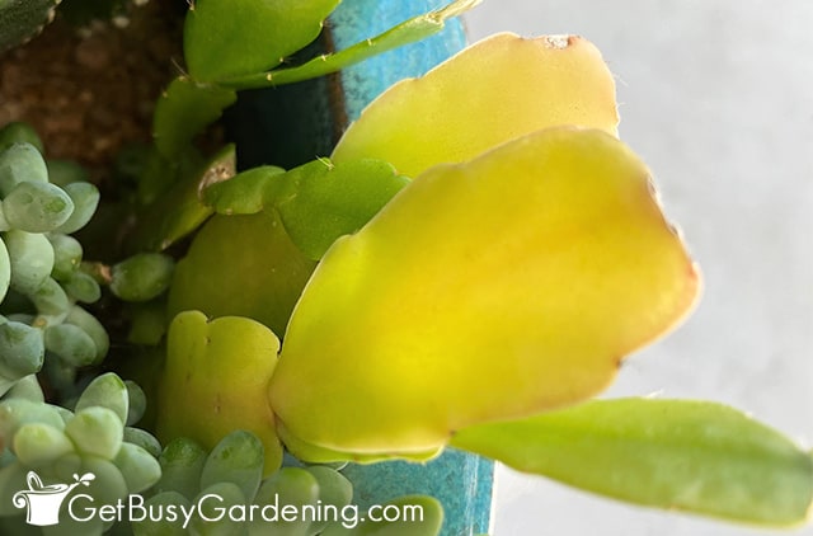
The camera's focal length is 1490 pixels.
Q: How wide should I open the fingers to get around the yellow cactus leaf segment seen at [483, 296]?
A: 2.9 cm.
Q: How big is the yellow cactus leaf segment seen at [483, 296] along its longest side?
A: 4.8 cm.
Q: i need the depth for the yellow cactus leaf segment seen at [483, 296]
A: 16.6 cm.
